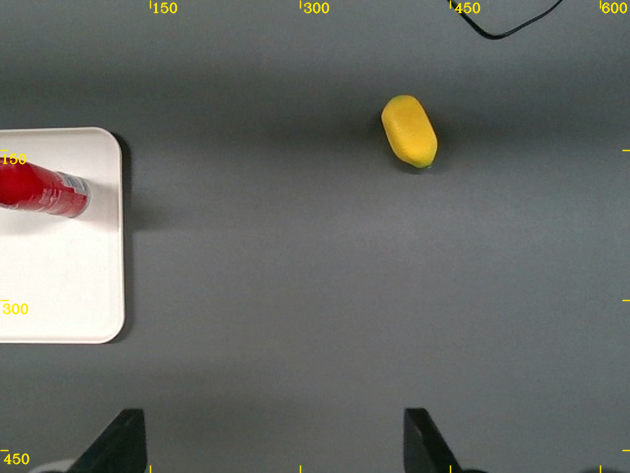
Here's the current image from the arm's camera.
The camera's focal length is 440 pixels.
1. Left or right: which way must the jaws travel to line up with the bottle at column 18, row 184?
Left.
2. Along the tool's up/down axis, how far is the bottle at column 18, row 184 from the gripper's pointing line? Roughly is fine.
Up: 97 millimetres.
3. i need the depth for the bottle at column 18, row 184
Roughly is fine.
Approximately 424 millimetres.
